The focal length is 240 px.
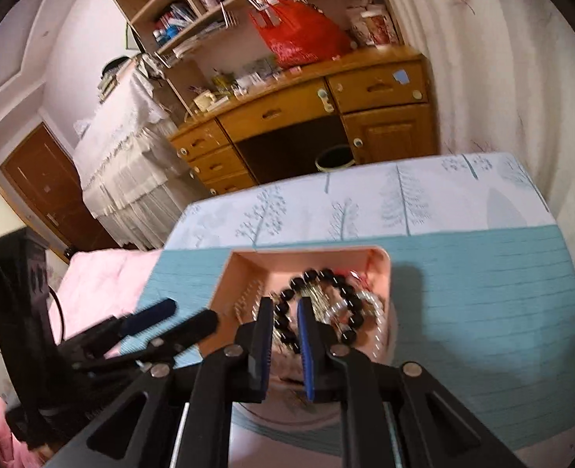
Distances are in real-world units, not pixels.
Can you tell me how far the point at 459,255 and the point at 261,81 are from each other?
105.1 centimetres

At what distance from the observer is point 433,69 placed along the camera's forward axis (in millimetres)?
473

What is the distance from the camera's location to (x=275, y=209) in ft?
1.227

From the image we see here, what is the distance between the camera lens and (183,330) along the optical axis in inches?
5.07

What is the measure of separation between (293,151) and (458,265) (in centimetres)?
131.4

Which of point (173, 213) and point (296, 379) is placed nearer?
point (296, 379)

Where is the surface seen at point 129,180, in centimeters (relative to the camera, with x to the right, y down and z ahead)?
(-99.2, -34.6, 123.8)

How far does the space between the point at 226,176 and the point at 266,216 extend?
35.56 inches

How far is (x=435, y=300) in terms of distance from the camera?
187 millimetres

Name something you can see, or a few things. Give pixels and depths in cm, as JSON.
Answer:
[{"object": "beads", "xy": [315, 285], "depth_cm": 23.3}]

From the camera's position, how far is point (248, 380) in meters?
0.067

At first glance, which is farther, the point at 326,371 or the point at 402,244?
the point at 402,244

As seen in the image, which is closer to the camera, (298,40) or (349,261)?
(349,261)

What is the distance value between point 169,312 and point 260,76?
3.539ft

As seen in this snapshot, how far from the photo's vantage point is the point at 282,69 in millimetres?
934

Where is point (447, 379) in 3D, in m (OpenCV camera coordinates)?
(0.133, 0.119, 0.137)

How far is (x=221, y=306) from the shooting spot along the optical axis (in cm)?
24.7

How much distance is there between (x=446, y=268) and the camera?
20.0 centimetres
